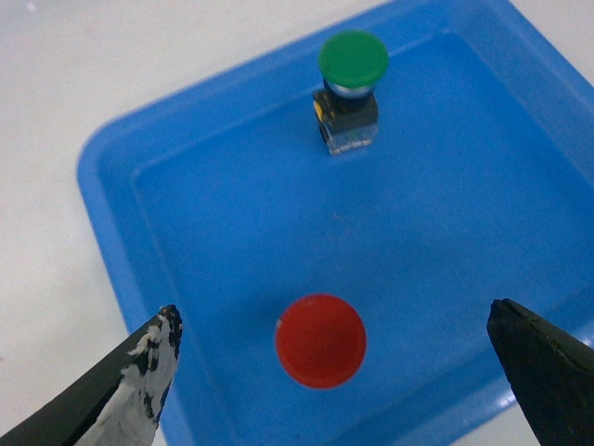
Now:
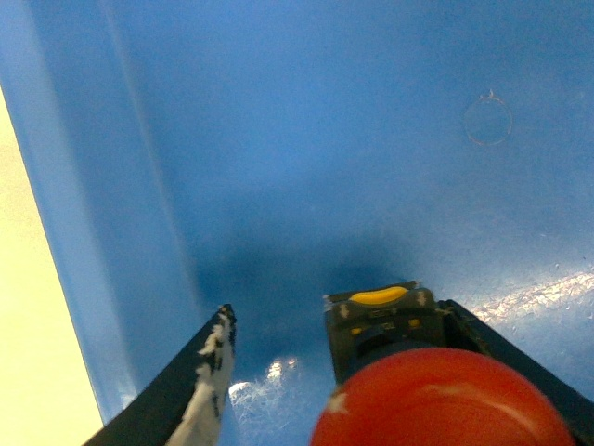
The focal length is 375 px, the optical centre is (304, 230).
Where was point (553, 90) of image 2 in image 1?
[364, 208]
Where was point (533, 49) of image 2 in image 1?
[351, 192]
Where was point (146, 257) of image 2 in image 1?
hidden
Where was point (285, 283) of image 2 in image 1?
[244, 326]
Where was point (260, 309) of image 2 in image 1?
[232, 343]
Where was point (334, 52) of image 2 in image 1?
[256, 207]
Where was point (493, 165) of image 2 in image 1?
[342, 248]
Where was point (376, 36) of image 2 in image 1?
[275, 197]
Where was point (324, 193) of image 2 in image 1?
[259, 276]
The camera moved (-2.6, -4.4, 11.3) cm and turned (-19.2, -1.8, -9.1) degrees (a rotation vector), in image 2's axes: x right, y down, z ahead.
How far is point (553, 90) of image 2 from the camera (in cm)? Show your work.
In image 1: (364, 208)
Lens distortion: small
Corrected for the turn = (364, 208) rotated by (19.2, 1.8, 9.1) degrees = (395, 86)
Parallax in x = 395 - 553 = -158 px
Pixels from centre = 395 - 304 = 91 px
Depth = (focal length × move right - pixels from centre × move ahead) / parallax = (375 × (-2.6) - 91 × 11.3) / (-158) = (-975 - 1028.3) / (-158) = -2003.3 / (-158) = 12.7 cm
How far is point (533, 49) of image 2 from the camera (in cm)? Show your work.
In image 1: (351, 192)
Lens distortion: small
Corrected for the turn = (351, 192) rotated by (19.2, 1.8, 9.1) degrees = (385, 65)
Parallax in x = 385 - 533 = -148 px
Pixels from centre = 385 - 304 = 81 px
Depth = (focal length × move right - pixels from centre × move ahead) / parallax = (375 × (-2.6) - 81 × 11.3) / (-148) = (-975 - 915.3) / (-148) = -1890.3 / (-148) = 12.8 cm
